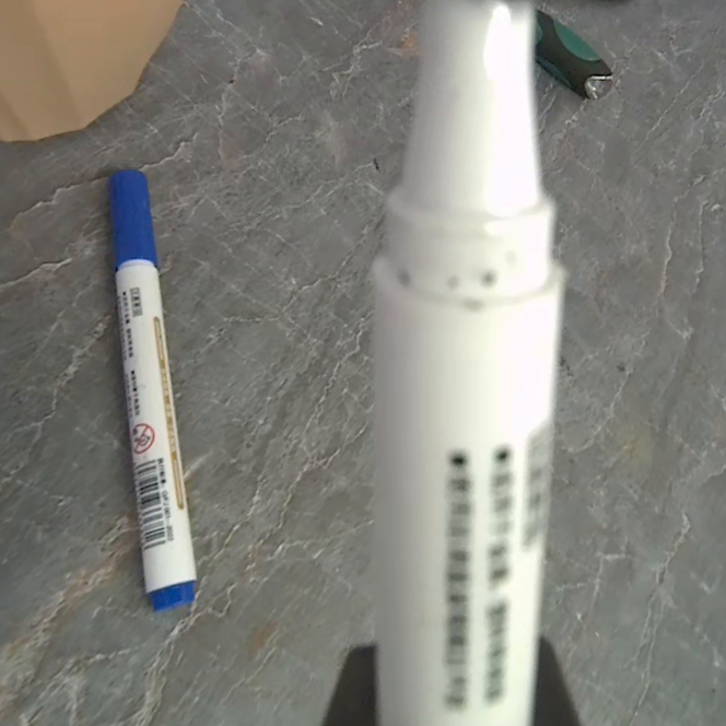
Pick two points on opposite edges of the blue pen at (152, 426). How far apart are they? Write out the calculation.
Real size ≈ 13.7 cm
Endpoints: (123, 170), (173, 607)
Size in the image = sqrt((173 - 123)^2 + (607 - 170)^2) = 440 px
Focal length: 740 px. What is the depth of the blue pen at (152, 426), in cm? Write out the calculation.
Depth = focal length * real size / size in the image = 740 * 13.7 / 440 = 23.0 cm
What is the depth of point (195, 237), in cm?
27.6
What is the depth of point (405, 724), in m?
0.059
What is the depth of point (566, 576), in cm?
28.9
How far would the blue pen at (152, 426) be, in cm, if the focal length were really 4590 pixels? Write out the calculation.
Depth = focal length * real size / size in the image = 4590 * 13.7 / 440 = 142.9 cm
